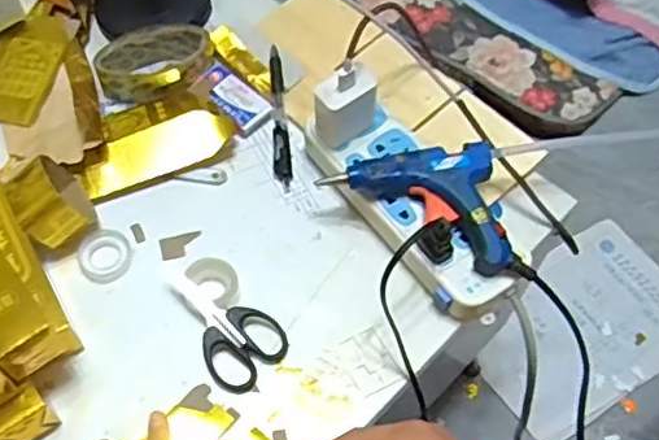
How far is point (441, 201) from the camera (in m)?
0.52
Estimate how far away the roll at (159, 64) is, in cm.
65.0
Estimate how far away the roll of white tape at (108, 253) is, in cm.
58.4
